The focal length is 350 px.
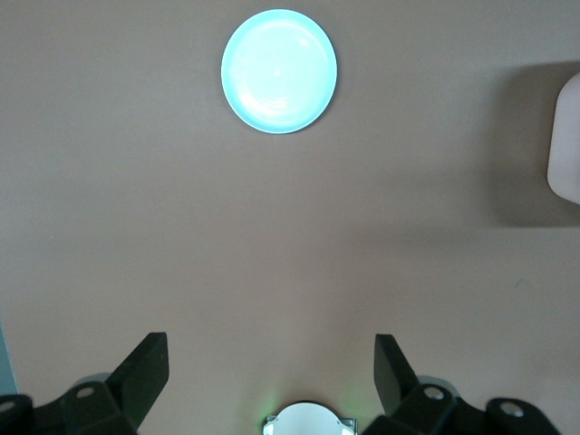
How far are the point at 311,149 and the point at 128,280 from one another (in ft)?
1.446

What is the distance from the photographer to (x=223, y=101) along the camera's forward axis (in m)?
0.591

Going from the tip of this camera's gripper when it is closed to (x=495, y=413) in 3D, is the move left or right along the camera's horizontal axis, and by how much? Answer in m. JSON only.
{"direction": "right", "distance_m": 0.066}

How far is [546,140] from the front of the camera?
0.556m

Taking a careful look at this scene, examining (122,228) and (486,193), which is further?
(122,228)

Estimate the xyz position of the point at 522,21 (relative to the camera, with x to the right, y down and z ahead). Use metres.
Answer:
(0.343, -0.299, 0.520)

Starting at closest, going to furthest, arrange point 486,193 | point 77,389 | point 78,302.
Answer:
point 77,389 < point 486,193 < point 78,302

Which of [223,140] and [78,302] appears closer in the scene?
[223,140]

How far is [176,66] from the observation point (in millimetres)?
585

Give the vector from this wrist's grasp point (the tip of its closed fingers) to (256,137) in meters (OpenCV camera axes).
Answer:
(-0.051, -0.206, 0.436)

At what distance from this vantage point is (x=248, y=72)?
0.569 meters

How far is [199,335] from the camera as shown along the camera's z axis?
2.317 feet

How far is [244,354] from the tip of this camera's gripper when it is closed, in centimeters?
58.8

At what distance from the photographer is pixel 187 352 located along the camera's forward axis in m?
0.720

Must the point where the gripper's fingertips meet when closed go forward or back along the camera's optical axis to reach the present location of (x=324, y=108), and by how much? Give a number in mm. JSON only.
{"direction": "forward", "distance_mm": 399}

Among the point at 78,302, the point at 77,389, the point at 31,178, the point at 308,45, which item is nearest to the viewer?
the point at 77,389

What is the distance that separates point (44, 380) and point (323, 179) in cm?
75.8

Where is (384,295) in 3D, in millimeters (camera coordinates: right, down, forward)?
(169, 137, 647)

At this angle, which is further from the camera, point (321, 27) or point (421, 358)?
point (421, 358)

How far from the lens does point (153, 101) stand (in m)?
0.602

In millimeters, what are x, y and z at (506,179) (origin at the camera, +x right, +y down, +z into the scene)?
(353, -69, 577)

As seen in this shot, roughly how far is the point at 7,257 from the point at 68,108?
33.9 cm

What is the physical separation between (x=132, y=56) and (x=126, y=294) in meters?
0.443

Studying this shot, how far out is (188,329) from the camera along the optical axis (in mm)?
705

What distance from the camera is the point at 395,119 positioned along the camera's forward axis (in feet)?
1.874

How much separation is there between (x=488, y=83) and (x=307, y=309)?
0.490 m

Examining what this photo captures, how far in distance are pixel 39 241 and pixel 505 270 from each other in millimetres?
881
